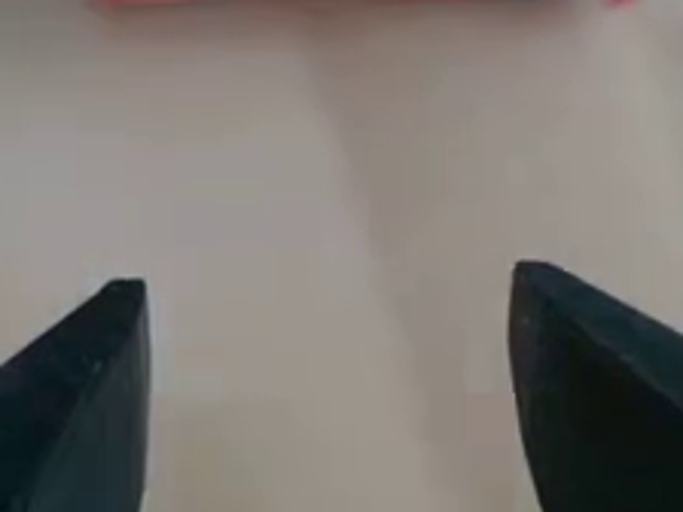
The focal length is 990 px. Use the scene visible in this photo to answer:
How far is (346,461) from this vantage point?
0.679 ft

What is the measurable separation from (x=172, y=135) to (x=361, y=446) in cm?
7.6

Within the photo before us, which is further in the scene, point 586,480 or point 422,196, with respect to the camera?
point 422,196

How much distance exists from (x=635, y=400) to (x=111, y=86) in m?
0.15

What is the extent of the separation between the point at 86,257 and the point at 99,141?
25mm

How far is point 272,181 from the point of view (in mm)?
216

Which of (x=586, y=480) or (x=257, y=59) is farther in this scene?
(x=257, y=59)

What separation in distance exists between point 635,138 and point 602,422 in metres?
0.17

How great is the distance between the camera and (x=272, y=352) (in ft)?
0.68

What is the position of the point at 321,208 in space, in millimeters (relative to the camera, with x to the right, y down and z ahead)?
(-5, -11, 218)

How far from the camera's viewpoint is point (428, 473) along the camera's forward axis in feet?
0.70

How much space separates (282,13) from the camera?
22.5 cm

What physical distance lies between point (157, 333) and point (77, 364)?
11.9 cm

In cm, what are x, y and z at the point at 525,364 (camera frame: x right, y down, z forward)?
(1.8, 1.0, 10.2)

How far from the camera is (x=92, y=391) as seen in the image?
7.7 cm

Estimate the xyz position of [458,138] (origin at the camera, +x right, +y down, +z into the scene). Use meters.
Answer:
(0.026, -0.027, 0.233)

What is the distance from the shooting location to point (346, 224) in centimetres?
21.9

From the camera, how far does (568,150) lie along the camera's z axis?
0.794 ft

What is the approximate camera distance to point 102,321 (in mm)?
92

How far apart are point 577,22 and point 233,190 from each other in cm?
10.1
